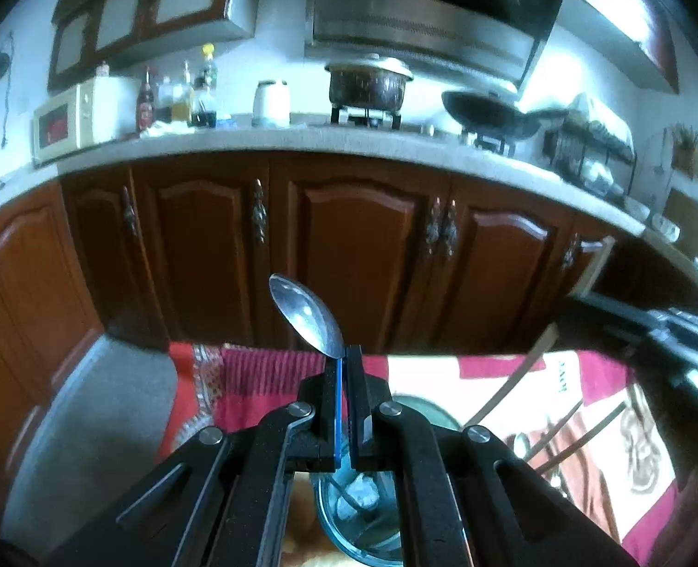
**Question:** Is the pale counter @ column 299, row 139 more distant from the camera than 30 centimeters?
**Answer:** Yep.

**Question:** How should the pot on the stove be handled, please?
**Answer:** Treat it as possibly hot, and keep it level when lifting it in case there is something inside.

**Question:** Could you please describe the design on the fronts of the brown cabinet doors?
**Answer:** Raised panels with arched tops

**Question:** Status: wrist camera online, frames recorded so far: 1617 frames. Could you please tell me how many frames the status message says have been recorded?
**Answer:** The status message says 1617 frames have been recorded so far.

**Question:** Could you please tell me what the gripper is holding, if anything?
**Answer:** The gripper is holding a spoon with a shiny metal bowl.

